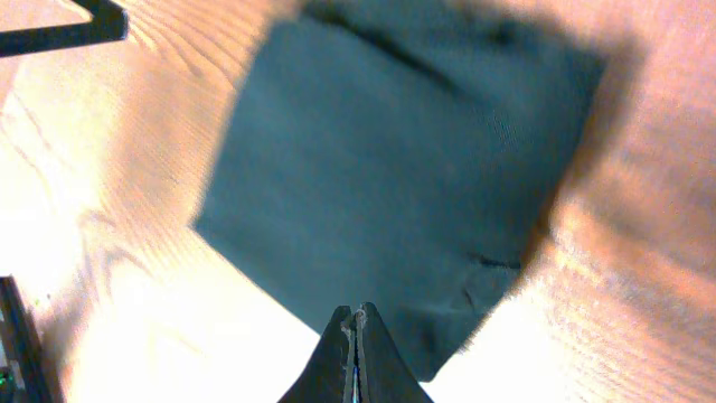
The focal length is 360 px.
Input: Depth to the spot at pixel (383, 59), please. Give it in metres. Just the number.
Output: 0.209
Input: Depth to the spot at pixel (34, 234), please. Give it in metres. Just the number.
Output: 0.508
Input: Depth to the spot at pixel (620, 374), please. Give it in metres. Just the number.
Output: 0.144
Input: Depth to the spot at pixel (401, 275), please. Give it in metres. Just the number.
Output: 0.190
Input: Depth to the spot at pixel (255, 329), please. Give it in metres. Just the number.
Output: 0.253
